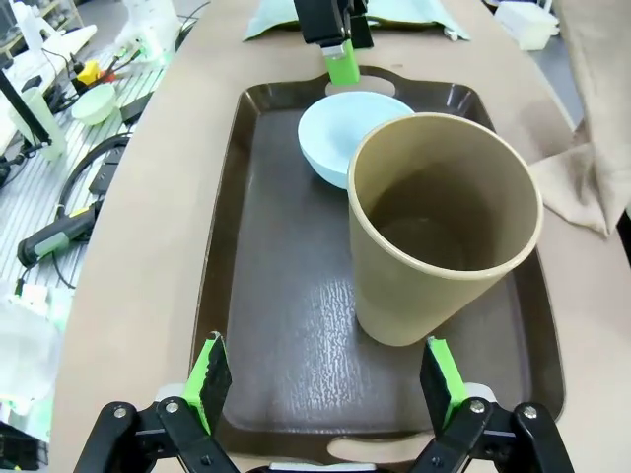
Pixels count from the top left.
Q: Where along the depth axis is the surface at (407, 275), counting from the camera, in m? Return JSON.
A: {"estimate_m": 0.132}
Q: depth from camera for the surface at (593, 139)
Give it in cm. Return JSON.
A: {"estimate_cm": 28.1}
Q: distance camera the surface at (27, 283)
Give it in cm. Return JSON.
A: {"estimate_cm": 47.5}
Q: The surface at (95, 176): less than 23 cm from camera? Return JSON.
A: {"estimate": false}
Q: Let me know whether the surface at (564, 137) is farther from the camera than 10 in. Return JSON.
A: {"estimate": true}
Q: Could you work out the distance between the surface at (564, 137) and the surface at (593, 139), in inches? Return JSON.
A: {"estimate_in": 3.9}
